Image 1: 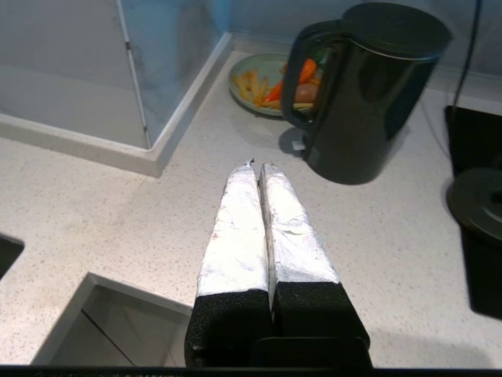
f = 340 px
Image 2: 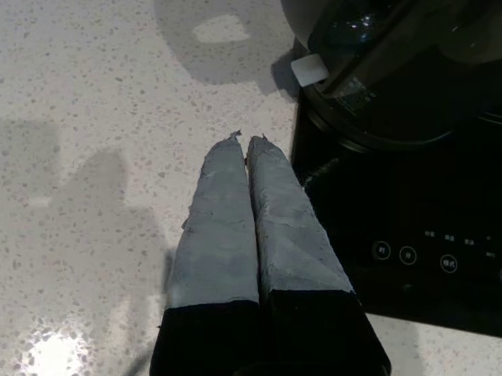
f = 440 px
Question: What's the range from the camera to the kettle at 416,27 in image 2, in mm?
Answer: The kettle at 416,27 in image 2 lies at roughly 212 mm from the camera.

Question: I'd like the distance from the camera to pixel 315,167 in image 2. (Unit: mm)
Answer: The z-distance from the camera to pixel 315,167 in image 2 is 317 mm.

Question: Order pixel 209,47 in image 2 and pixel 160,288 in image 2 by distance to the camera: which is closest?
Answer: Comparing pixel 209,47 in image 2 and pixel 160,288 in image 2, the smaller distance from the camera belongs to pixel 160,288 in image 2.

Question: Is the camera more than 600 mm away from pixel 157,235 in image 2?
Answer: no

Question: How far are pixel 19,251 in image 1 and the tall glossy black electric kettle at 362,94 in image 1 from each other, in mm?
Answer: The tall glossy black electric kettle at 362,94 in image 1 lies at a distance from pixel 19,251 in image 1 of about 513 mm.

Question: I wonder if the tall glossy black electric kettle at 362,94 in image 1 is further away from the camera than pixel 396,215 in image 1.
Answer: no

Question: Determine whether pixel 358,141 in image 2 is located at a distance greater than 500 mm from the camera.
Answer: no

